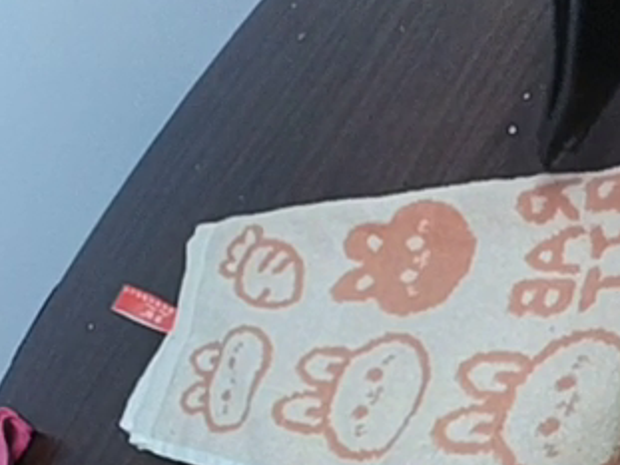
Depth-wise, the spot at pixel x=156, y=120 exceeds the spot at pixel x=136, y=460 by 12 inches.
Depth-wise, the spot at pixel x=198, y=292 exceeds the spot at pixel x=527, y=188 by 4 inches.
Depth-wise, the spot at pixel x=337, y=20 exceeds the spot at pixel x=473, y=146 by 8 inches.
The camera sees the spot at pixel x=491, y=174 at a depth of 11 inches.
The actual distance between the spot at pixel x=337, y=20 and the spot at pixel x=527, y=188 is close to 13 inches.
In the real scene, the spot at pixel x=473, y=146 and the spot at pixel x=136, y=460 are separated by 9 inches, point to point.
